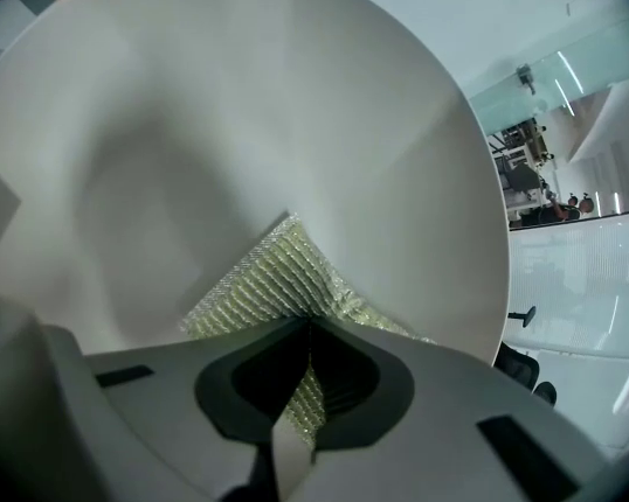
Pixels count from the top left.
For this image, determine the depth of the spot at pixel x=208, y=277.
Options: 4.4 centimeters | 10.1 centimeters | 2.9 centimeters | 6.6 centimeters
10.1 centimeters
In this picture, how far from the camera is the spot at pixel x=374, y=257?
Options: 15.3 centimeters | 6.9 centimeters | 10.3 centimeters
10.3 centimeters
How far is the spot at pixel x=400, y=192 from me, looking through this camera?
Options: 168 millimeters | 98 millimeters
98 millimeters
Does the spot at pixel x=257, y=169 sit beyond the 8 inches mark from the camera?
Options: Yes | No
No
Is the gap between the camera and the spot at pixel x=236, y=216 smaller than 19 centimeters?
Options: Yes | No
Yes
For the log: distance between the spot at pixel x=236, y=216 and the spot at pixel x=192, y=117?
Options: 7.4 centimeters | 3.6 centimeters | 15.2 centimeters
7.4 centimeters
